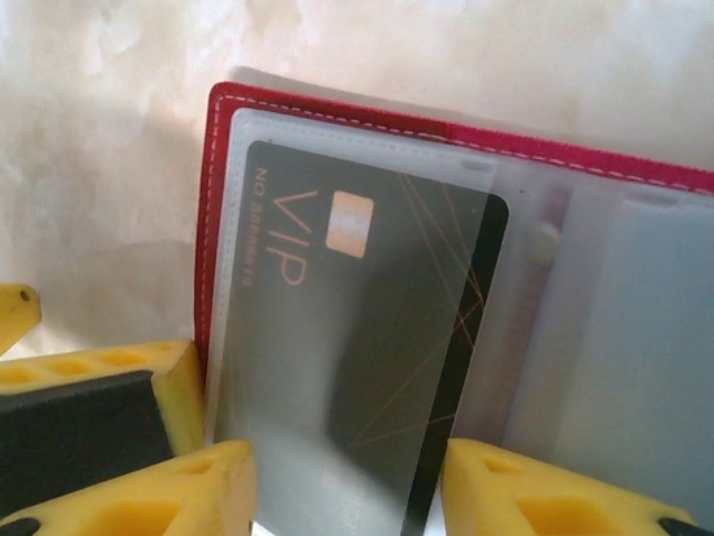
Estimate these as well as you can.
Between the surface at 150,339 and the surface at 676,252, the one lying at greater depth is the surface at 150,339.
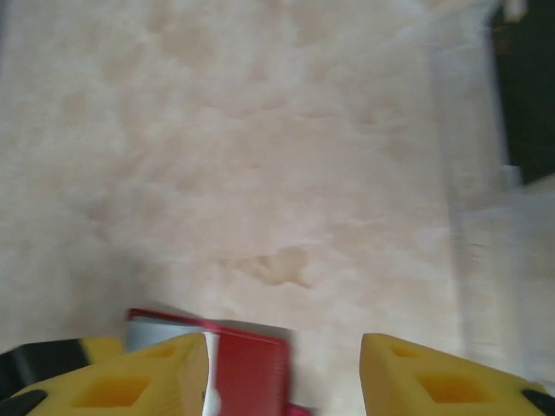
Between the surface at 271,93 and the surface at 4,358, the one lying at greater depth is the surface at 271,93.
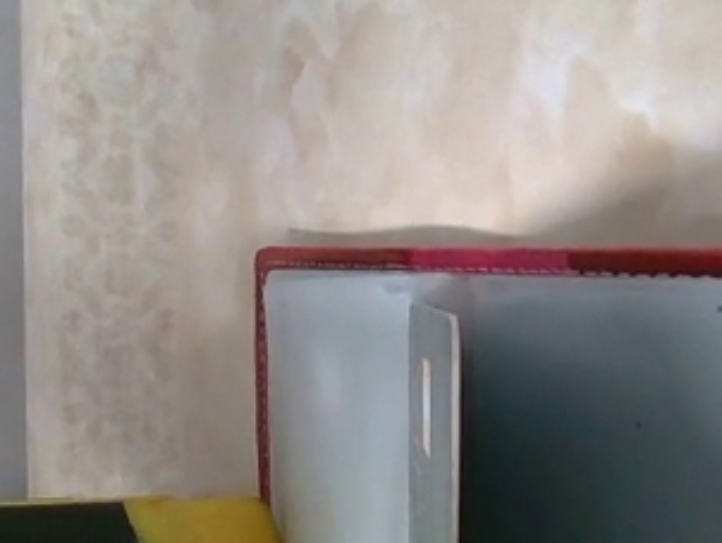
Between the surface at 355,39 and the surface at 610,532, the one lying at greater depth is the surface at 355,39.
